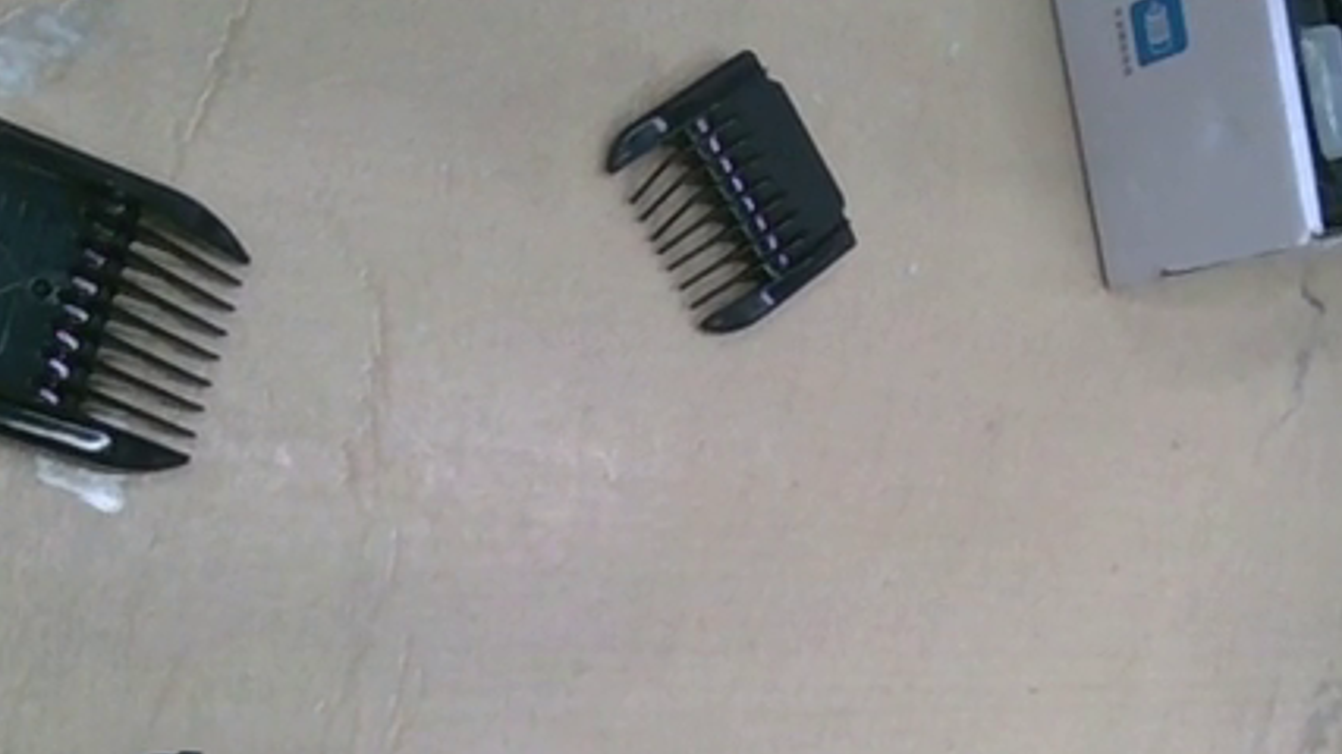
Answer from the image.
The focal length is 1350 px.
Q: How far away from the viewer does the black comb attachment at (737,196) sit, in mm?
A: Around 287mm
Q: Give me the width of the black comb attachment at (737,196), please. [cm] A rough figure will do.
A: Around 4cm
